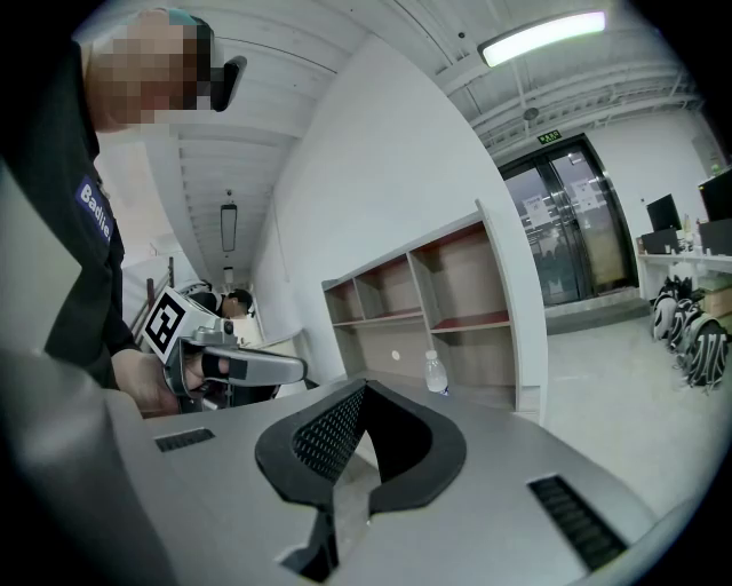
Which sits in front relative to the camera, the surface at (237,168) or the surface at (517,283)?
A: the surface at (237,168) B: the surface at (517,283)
B
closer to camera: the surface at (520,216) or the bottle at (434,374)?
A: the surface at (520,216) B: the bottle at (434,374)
B
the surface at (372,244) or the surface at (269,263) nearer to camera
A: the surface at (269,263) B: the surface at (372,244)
B
